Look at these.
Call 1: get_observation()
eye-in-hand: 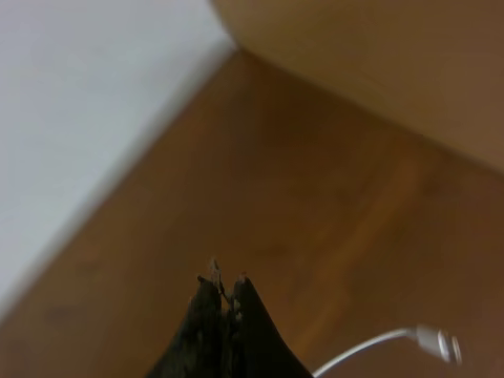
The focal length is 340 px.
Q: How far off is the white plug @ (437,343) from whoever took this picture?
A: About 31.0 centimeters.
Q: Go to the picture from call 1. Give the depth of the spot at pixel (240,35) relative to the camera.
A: About 46.6 centimeters.
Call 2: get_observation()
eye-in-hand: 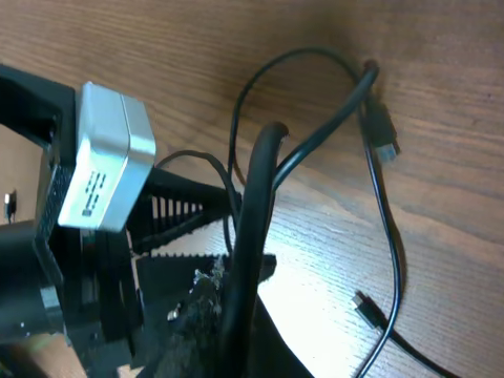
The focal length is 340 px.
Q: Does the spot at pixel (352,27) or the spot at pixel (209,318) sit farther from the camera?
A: The spot at pixel (352,27).
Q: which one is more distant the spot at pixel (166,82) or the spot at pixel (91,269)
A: The spot at pixel (166,82).
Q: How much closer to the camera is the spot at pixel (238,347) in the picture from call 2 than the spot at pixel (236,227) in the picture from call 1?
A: 34.1 centimeters.
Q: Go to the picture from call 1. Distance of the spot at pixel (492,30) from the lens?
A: About 22.1 centimeters.
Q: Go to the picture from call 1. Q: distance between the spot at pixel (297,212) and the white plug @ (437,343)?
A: About 17.2 centimeters.
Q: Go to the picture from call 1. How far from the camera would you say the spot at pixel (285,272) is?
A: About 36.8 centimeters.
